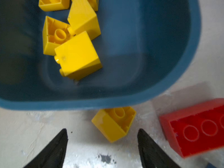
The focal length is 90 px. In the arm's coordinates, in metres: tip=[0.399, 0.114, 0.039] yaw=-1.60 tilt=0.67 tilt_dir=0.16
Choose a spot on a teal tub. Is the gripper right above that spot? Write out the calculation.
Teal tub: pixel (71, 102)
Spot straight below the gripper: (102, 135)
Error right in the picture: about -0.011 m
Error up in the picture: about 0.032 m
Picture right, in the arm's axes = (cos(yaw), sin(yaw)) = (cos(-1.60), sin(-1.60)) = (-0.029, -1.000)
Picture up, in the arm's axes = (-sin(yaw), cos(yaw)) = (1.000, -0.029)
Move = error right * picture right + error up * picture up = -0.011 * (-0.029, -1.000) + 0.032 * (1.000, -0.029) = (0.032, 0.010) m
New position = tip + move = (0.399, 0.114) + (0.032, 0.010) = (0.431, 0.124) m
Length of the move = sqrt(0.032^2 + 0.010^2) = 0.034 m
Lined up (within 0.02 m)? 0.034 >= 0.02, so no
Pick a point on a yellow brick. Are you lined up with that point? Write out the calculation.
Yellow brick: pixel (113, 123)
Spot straight below the gripper: (102, 135)
Error right in the picture: about 0.013 m
Error up in the picture: about 0.013 m
Picture right, in the arm's axes = (cos(yaw), sin(yaw)) = (cos(-1.60), sin(-1.60)) = (-0.029, -1.000)
Picture up, in the arm's axes = (-sin(yaw), cos(yaw)) = (1.000, -0.029)
Move = error right * picture right + error up * picture up = 0.013 * (-0.029, -1.000) + 0.013 * (1.000, -0.029) = (0.013, -0.013) m
New position = tip + move = (0.399, 0.114) + (0.013, -0.013) = (0.412, 0.101) m
Length of the move = sqrt(0.013^2 + (-0.013)^2) = 0.018 m
Lined up (within 0.02 m)? 0.018 < 0.02, so yes
